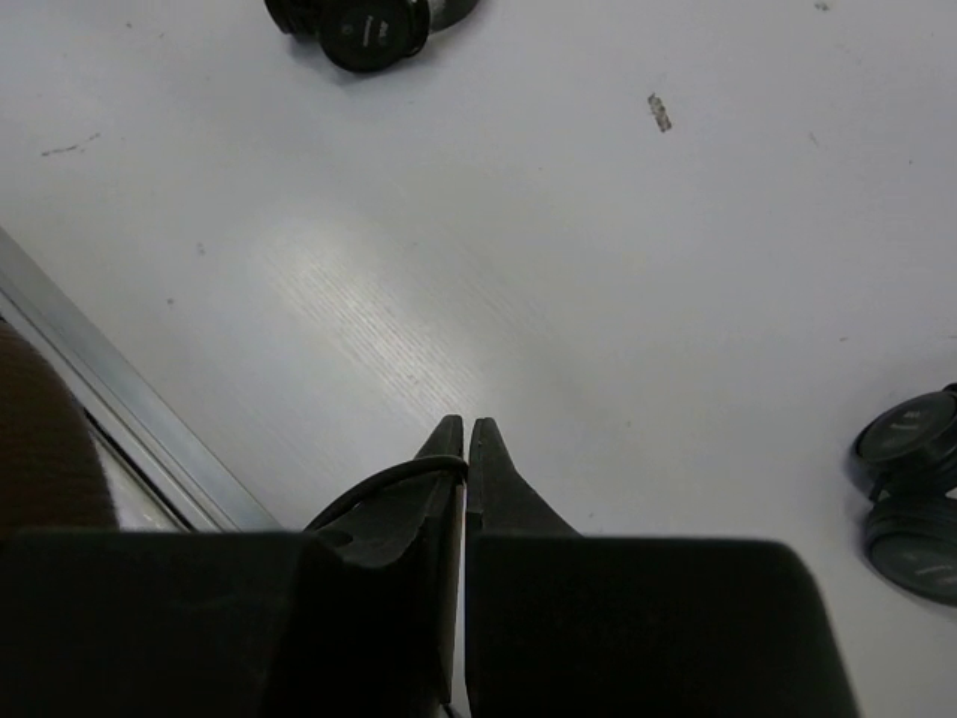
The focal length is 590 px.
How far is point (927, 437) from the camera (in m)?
0.322
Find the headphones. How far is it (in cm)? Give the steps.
Position in the image: (905, 449)
Edge pixels: (904, 403), (904, 587)
Size in the image = 587 − 403 = 184 px
Physical size ≈ 11.0 cm
Distance = focal length × physical size / size in the image = 590 × 11.0 / 184 = 35.3 cm
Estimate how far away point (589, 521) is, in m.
0.363
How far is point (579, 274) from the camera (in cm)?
39.7
